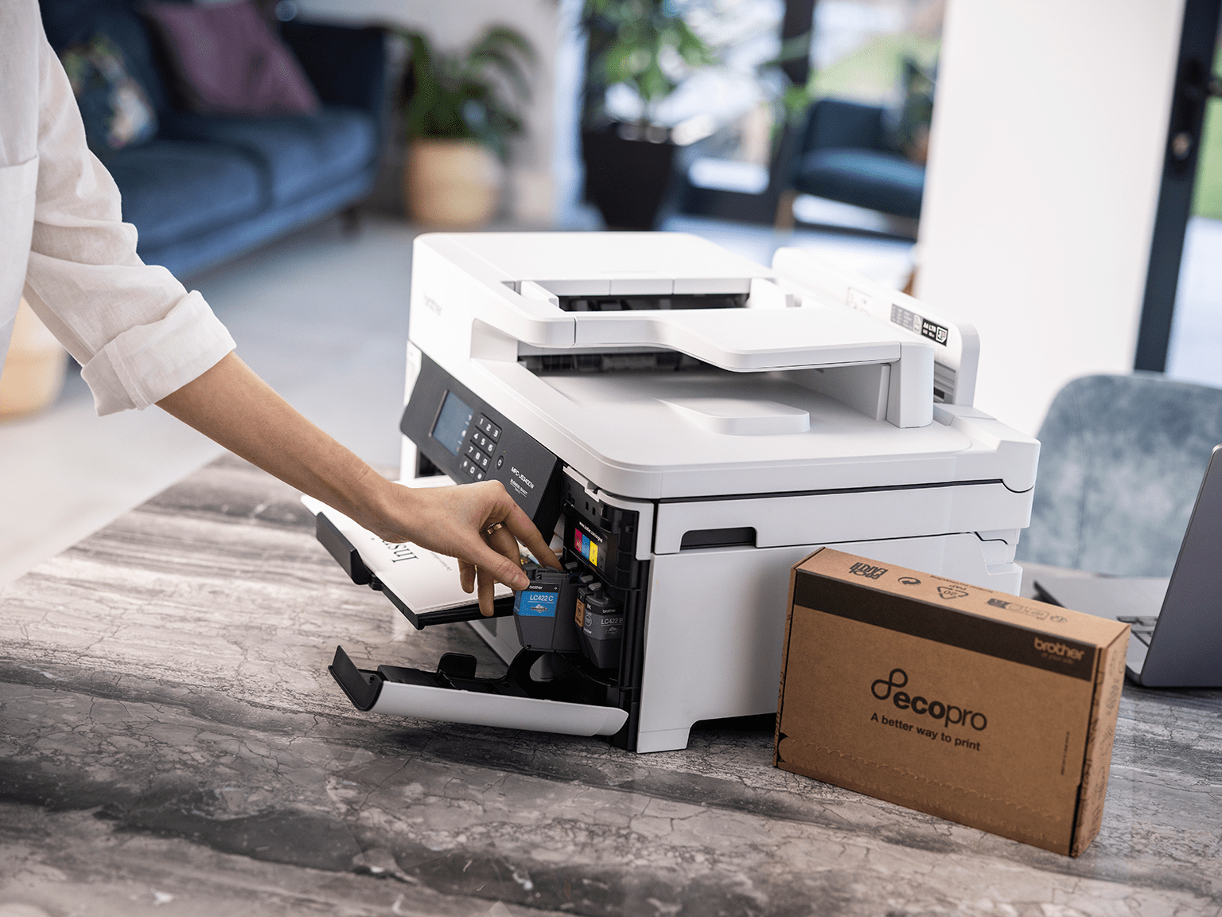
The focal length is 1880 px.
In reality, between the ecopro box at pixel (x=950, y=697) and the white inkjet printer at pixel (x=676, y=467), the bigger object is the white inkjet printer.
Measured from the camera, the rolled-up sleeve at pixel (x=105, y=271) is 1.161 meters away.
